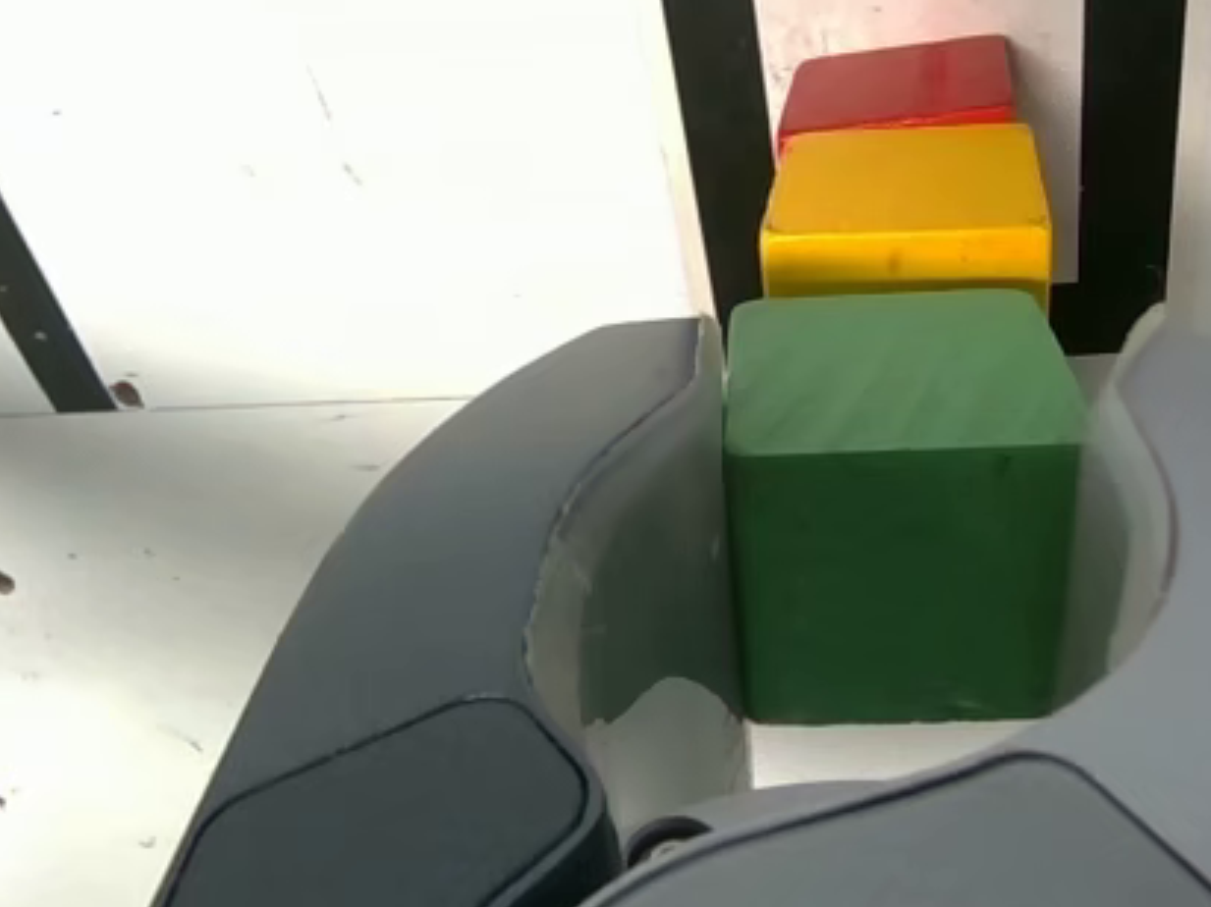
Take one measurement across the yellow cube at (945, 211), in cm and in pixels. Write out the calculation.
Real span: about 4.0 cm
Edges: (771, 206), (1048, 215)
Apparent span = sqrt((1048 - 771)^2 + (215 - 206)^2) = 277 px
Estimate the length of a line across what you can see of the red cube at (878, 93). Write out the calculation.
Real span: about 4.0 cm
Edges: (785, 106), (1013, 76)
Apparent span = sqrt((1013 - 785)^2 + (106 - 76)^2) = 230 px
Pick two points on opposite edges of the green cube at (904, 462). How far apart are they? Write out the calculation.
Real span: about 5.3 cm
Edges: (900, 296), (911, 720)
Apparent span = sqrt((911 - 900)^2 + (720 - 296)^2) = 424 px
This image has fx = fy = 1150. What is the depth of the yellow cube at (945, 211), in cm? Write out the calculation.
Distance = focal length * real span / apparent span = 1150 * 4.0 / 277 = 16.6 cm
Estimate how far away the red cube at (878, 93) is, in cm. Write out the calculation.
Distance = focal length * real span / apparent span = 1150 * 4.0 / 230 = 20.0 cm
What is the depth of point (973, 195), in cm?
16.5
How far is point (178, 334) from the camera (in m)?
0.291
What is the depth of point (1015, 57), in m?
0.220
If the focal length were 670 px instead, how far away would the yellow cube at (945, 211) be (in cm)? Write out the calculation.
Distance = focal length * real span / apparent span = 670 * 4.0 / 277 = 9.7 cm
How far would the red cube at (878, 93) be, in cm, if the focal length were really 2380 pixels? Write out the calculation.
Distance = focal length * real span / apparent span = 2380 * 4.0 / 230 = 41.4 cm
